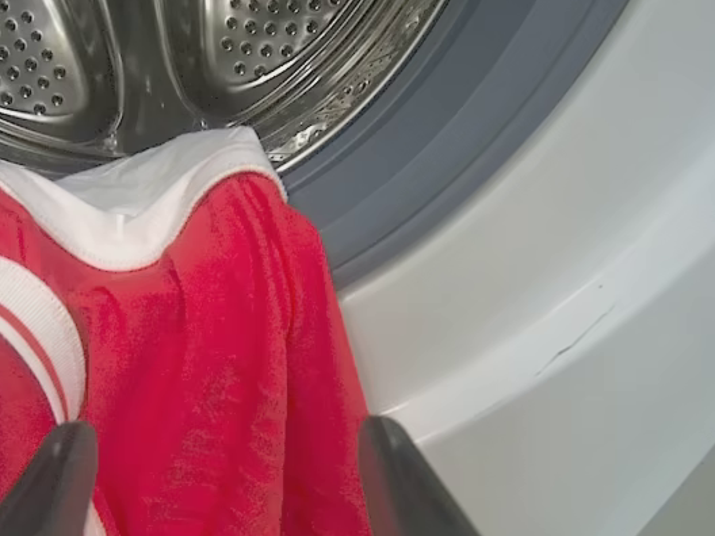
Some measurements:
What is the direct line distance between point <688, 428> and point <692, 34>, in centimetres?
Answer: About 14.6 cm.
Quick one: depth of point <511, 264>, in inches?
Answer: Close to 10.1 in.
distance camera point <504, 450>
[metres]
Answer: It's 0.287 m away.
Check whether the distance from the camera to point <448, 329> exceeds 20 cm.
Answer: Yes
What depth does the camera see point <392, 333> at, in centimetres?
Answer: The depth is 26.4 cm.
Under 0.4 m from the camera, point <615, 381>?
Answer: Yes
